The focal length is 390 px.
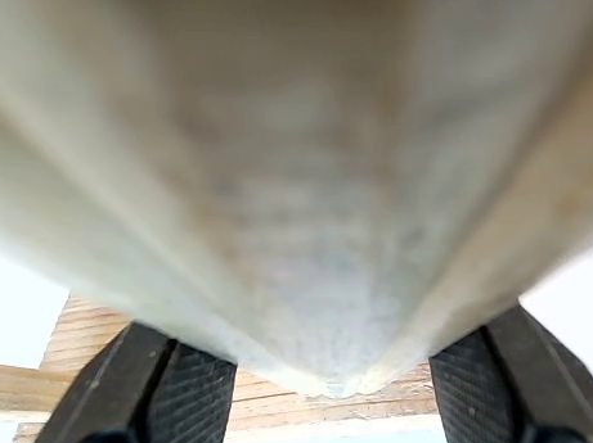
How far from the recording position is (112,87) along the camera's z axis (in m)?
0.035

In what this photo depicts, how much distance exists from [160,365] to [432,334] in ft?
0.148

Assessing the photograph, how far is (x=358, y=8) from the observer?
0.031 meters

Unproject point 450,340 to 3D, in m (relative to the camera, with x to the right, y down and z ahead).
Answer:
(0.028, 0.022, 0.069)

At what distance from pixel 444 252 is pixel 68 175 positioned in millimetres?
44

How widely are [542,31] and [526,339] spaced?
0.155ft

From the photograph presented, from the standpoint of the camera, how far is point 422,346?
0.069 metres

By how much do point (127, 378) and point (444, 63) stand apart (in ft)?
0.196

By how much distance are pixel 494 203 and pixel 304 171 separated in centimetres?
2.2

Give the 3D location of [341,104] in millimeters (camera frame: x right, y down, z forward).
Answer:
(4, -11, 35)

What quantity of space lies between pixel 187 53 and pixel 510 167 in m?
0.033

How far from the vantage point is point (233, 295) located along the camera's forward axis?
0.056m

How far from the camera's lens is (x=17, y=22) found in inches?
1.27

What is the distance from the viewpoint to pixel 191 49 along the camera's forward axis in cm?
3.3

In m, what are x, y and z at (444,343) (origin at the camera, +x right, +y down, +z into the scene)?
(0.028, 0.023, 0.071)

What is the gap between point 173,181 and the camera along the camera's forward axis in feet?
0.137

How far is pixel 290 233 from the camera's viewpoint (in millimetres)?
46

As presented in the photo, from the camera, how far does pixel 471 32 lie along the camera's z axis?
3.2 cm
